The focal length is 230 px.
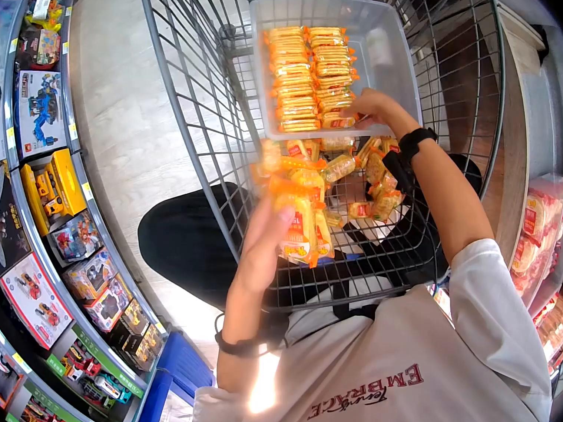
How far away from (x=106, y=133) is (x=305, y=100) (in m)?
1.038

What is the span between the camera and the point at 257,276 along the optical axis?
0.717ft

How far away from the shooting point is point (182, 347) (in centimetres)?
122.4

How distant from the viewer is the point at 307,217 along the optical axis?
221 mm

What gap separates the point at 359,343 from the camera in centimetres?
28.8

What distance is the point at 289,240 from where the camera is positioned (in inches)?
9.32

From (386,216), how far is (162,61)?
0.510 m

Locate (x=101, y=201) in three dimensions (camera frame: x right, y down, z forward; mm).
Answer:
(-993, -65, 980)

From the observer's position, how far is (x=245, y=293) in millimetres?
240

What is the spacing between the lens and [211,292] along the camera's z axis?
13.53 inches

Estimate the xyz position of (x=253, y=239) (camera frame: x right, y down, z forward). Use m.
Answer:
(-0.029, 0.029, 0.230)

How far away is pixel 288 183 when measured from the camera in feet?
0.747

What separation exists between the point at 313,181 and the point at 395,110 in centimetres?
20.2

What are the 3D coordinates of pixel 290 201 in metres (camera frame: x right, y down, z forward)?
(0.008, -0.009, 0.213)

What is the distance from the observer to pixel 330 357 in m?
0.292

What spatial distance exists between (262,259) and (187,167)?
89.9 cm
